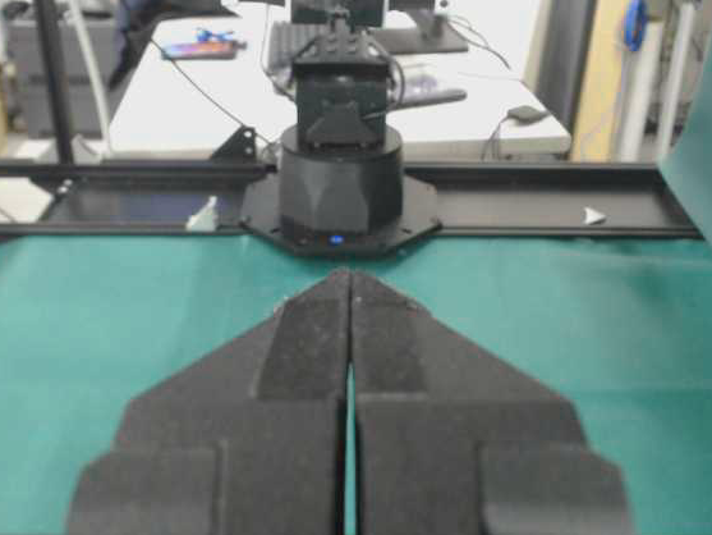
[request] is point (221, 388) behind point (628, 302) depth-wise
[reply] no
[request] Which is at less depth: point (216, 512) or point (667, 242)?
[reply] point (216, 512)
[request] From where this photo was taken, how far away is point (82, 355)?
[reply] 25.2 inches
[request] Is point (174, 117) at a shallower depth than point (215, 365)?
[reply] no
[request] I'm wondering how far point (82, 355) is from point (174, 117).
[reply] 23.4 inches
